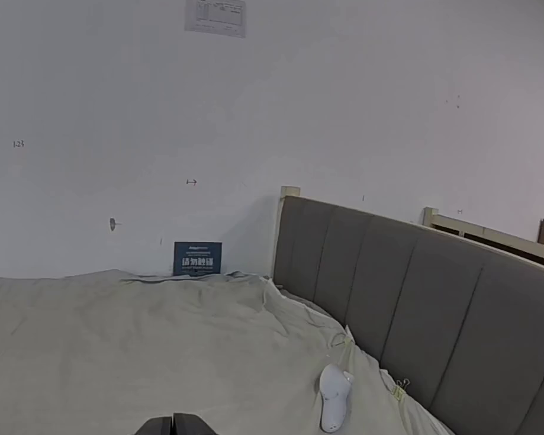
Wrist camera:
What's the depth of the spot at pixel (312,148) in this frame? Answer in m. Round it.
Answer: 1.34 m
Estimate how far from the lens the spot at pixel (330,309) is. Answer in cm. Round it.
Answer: 84 cm
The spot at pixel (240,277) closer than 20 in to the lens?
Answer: no
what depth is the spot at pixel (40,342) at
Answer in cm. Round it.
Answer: 54 cm
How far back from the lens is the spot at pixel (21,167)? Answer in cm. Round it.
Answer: 91 cm
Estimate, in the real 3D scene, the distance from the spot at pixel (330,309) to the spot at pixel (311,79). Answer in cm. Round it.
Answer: 90 cm
